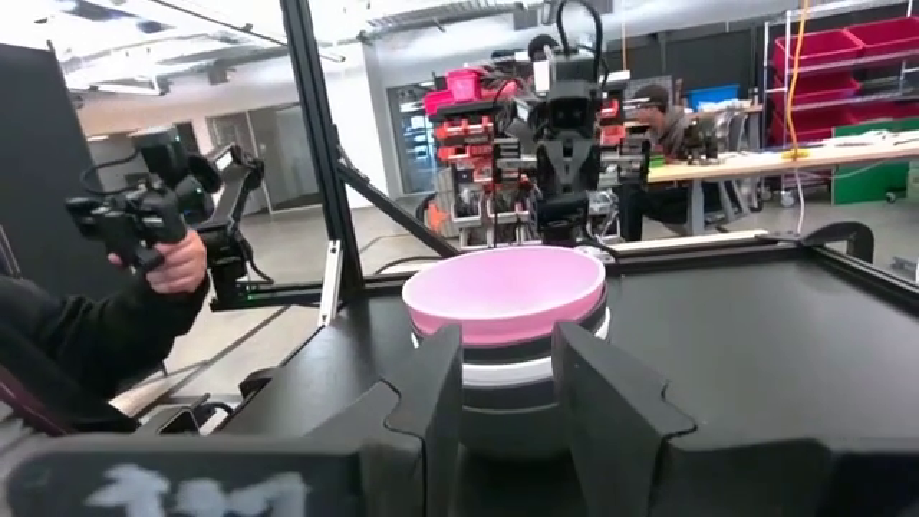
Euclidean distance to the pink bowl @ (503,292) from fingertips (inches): 12
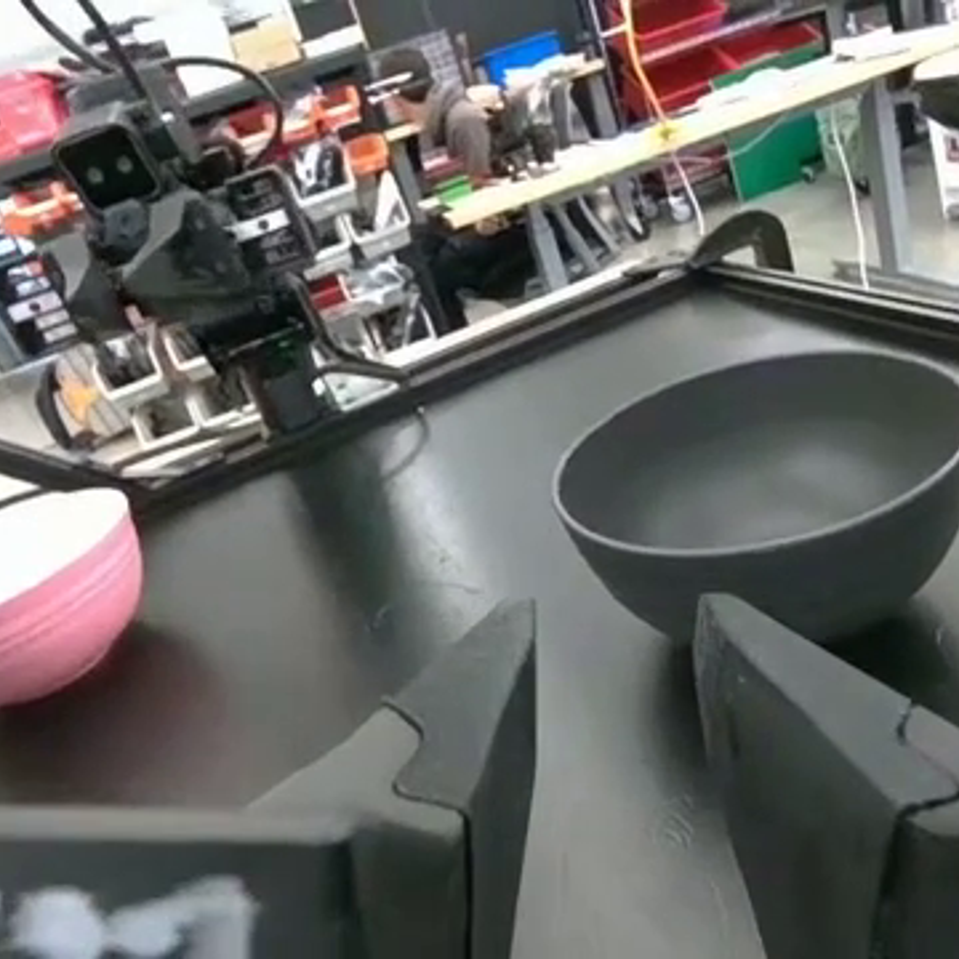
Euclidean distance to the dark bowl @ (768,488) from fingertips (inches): 11
